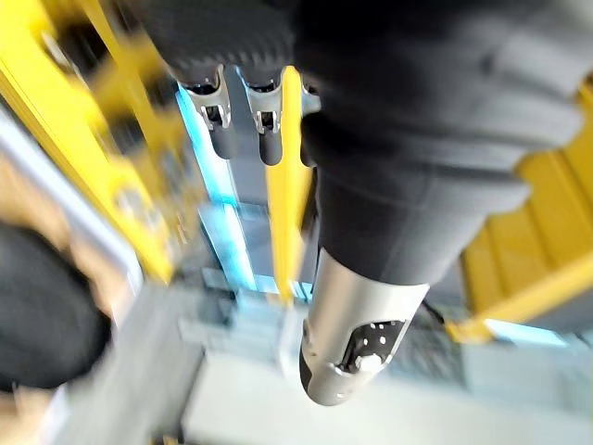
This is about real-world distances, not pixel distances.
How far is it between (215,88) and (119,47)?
2.283ft

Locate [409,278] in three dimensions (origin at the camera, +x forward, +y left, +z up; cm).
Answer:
(7.6, -2.8, -1.3)

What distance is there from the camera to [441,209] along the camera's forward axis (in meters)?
0.061

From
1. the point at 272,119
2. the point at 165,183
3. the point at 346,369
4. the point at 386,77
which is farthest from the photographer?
the point at 165,183

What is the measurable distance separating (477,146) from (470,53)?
1.7 cm

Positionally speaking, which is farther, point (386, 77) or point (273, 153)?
point (273, 153)

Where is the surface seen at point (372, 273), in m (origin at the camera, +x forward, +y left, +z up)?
(0.075, -0.018, -0.011)

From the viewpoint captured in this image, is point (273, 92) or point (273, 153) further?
point (273, 153)

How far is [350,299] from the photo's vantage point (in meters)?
0.084

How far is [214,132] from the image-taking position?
0.514 feet

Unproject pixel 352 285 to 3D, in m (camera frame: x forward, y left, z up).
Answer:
(0.080, -0.014, -0.015)

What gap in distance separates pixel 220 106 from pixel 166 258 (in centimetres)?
91.7

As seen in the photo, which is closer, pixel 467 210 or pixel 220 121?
pixel 467 210

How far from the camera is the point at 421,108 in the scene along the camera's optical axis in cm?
5.1

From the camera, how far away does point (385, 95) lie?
52 mm

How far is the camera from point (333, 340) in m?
0.102

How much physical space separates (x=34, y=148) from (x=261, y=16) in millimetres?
284

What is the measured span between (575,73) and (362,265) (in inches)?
2.22

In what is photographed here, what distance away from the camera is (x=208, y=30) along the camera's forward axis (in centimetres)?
6.8

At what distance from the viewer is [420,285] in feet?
0.258

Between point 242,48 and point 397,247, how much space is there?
0.064 m

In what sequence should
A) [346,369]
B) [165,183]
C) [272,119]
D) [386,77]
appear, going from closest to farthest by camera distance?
[386,77] < [346,369] < [272,119] < [165,183]

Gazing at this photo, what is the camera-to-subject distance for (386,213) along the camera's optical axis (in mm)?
64
